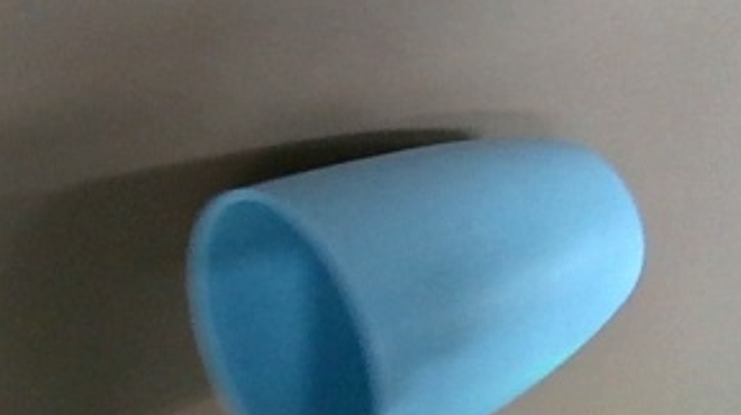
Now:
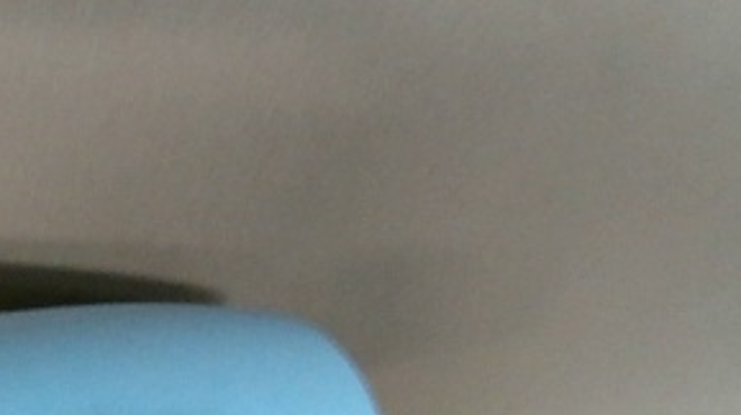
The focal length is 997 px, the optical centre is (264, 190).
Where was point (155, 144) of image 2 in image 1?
[434, 37]
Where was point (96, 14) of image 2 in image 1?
out of view
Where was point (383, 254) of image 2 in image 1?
[580, 94]
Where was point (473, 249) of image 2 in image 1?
[640, 81]
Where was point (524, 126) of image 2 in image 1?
out of view
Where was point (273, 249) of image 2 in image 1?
[509, 101]
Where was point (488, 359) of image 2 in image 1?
[653, 163]
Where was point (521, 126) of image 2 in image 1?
out of view
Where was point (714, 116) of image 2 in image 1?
out of view
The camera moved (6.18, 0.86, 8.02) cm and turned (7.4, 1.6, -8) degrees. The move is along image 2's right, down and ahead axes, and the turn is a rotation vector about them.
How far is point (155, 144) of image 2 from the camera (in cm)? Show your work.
Match in image 1: (434, 37)
Lens distortion: small
Without the rotation = (434, 37) rotated by (-7.4, -1.6, 8) degrees = (414, 190)
Disparity in x = 414 − 155 = 259 px
Pixels from centre = 414 − 264 = 150 px
Depth = (focal length × move right − pixels from centre × move ahead) ÷ disparity = (997 × 6.18 − 150 × 8.02) ÷ 259 = (6161.46 − 1203) ÷ 259 = 4958.46 ÷ 259 = 19.1 cm
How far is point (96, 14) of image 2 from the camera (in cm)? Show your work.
Match in image 1: out of view, so can't triangulate
Depth ≈ 17.4 cm
